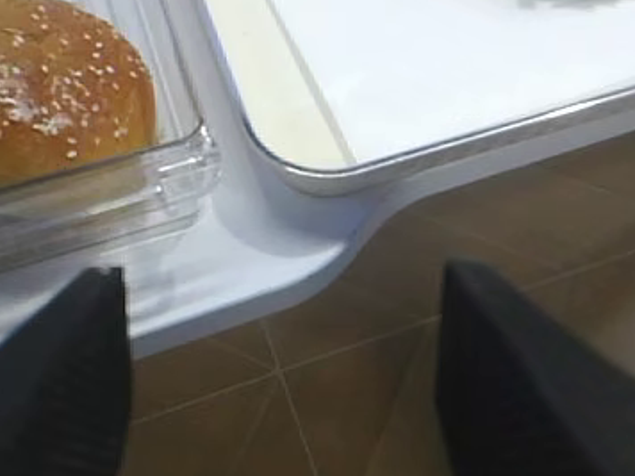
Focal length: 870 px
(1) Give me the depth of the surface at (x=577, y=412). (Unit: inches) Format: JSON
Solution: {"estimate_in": 3.2}
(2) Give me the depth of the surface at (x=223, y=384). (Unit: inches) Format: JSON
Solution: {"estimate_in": 43.3}
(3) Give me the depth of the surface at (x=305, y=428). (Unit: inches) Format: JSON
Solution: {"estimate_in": 42.3}
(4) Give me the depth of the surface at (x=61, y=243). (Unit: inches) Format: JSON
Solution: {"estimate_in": 11.2}
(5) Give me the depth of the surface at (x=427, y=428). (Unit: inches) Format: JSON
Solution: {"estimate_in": 42.3}
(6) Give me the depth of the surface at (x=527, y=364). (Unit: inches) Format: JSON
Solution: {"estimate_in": 3.6}
